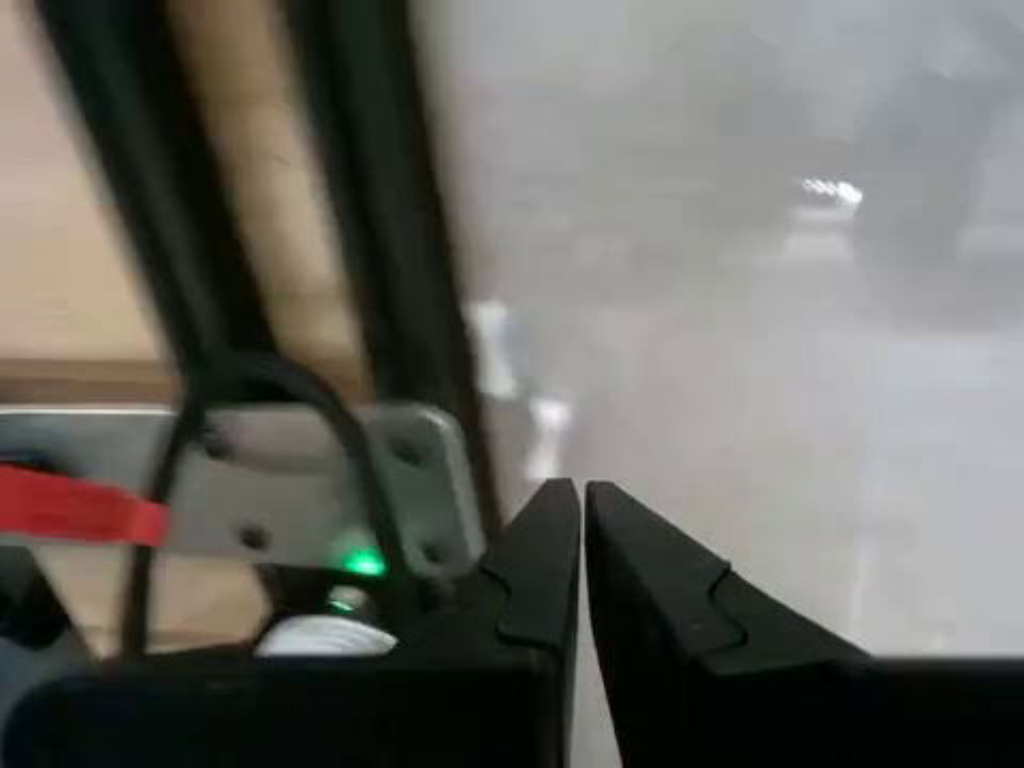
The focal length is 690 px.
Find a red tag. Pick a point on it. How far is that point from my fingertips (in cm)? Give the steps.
Where the fingertips would meet: at (582, 511), depth ≈ 11.0 cm
Red tag: at (7, 500), depth ≈ 14.6 cm
Forward = object depth - fingertip depth = 14.6 - 11.0 = 3.6 cm
Right of the fingertips ≈ -11.9 cm
Down from the fingertips ≈ 0.4 cm
Total distance = sqrt(forward^2 + right^2 + down^2) = sqrt(3.6^2 + (-11.9)^2 + 0.4^2) = 12.4 cm
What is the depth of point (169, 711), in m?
0.035
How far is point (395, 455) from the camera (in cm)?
16.8
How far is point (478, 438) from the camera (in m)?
0.178
